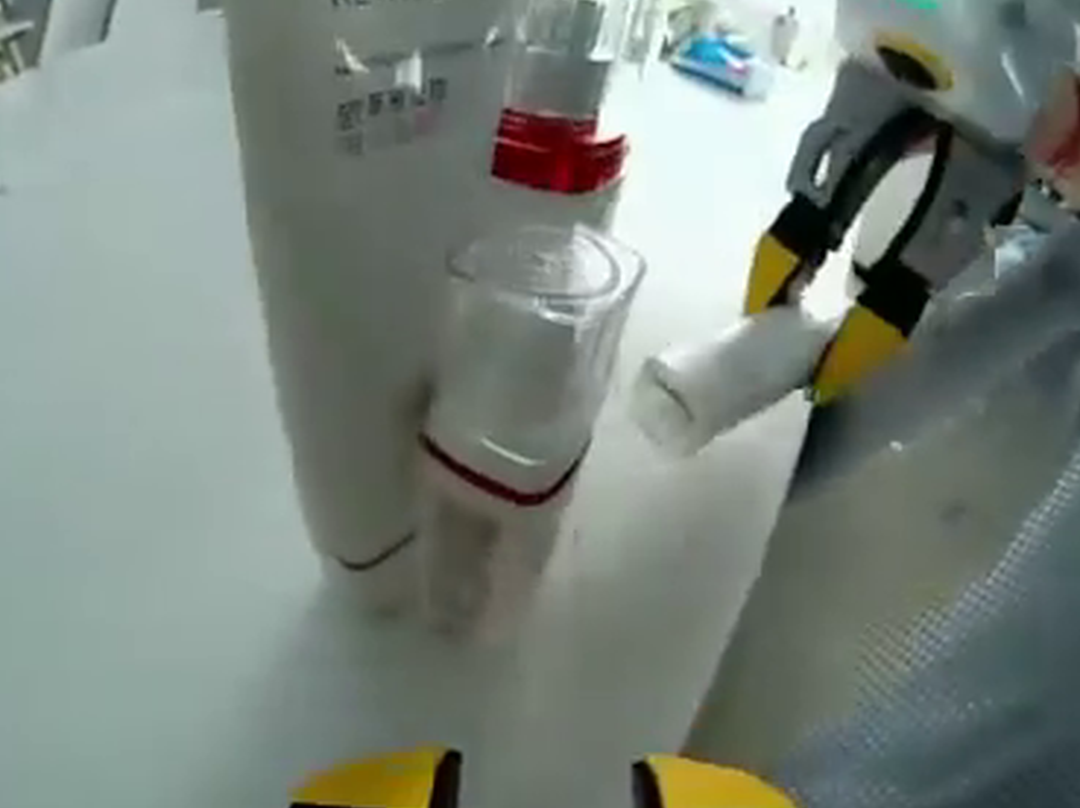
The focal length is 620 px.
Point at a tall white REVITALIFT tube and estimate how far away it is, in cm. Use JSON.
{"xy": [399, 36], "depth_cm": 6.7}
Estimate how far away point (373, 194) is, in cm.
8.1
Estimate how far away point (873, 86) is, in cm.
17.6
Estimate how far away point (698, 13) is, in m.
0.916
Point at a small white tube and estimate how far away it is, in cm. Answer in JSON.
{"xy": [698, 387], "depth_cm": 18.7}
